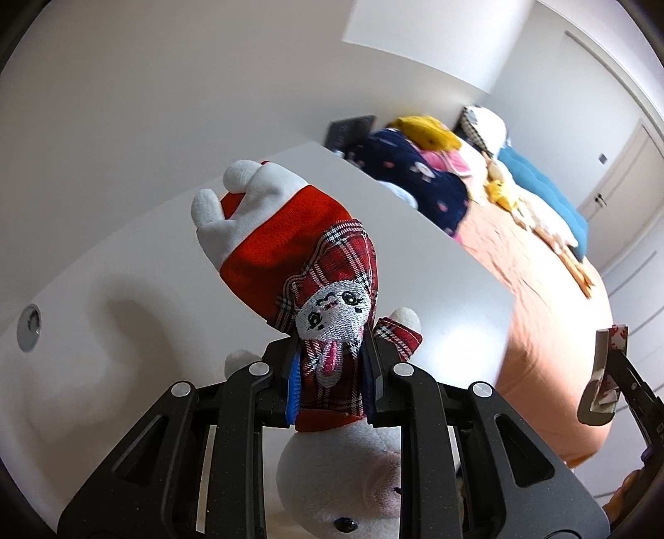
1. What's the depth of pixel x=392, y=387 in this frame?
The camera is 7.5 centimeters from pixel x=392, y=387.
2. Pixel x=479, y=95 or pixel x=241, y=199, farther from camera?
The more distant is pixel x=479, y=95.
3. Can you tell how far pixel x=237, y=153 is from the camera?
It's about 33.2 centimeters away.
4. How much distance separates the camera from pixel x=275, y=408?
6.7 centimeters or so.
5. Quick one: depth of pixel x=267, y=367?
Around 7.9 centimeters.
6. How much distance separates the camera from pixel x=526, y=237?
Around 107.0 centimeters.
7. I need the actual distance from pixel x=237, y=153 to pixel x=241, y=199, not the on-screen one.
The distance is about 25.8 centimeters.
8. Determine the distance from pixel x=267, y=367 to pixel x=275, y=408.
Best guess: 1.6 centimeters.
